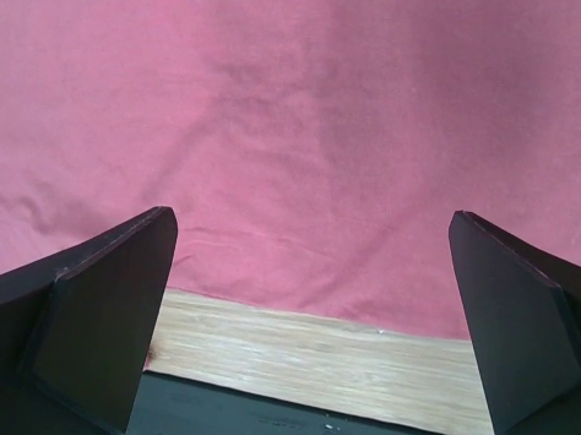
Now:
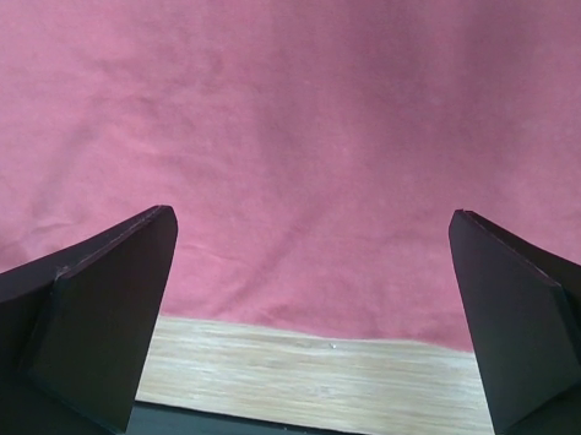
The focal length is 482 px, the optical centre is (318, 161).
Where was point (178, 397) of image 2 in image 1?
[228, 377]
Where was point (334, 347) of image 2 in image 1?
[380, 332]
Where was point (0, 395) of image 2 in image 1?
on the gripper
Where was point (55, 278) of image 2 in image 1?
on the gripper
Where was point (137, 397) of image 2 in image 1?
[190, 375]
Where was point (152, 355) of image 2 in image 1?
[209, 333]
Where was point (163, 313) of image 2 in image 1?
[224, 291]
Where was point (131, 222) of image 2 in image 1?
on the gripper
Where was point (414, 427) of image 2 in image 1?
[454, 420]
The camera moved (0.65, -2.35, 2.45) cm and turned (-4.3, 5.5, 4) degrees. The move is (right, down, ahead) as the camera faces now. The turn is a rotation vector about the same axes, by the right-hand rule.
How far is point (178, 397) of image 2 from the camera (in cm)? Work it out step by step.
Same point in image 1: (228, 377)
Lens distortion: small
With the camera's turn undone = (228, 377) rotated by (4.3, -5.5, -4) degrees = (197, 346)
Parallax in y = 346 - 397 = -51 px
Pixels from centre = 346 - 161 = 185 px
Depth = (focal length * move down - pixels from centre * move ahead) / parallax = (482 * (-2.35) - 185 * 2.45) / (-51) = (-1132.7 - 453.25) / (-51) = -1585.95 / (-51) = 31.1 cm
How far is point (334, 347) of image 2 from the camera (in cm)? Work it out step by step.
Same point in image 1: (380, 332)
Lens distortion: small
With the camera's turn undone = (380, 332) rotated by (4.3, -5.5, -4) degrees = (343, 288)
Parallax in y = 288 - 347 = -59 px
Pixels from centre = 288 - 161 = 127 px
Depth = (focal length * move down - pixels from centre * move ahead) / parallax = (482 * (-2.35) - 127 * 2.45) / (-59) = (-1132.7 - 311.15) / (-59) = -1443.85 / (-59) = 24.5 cm
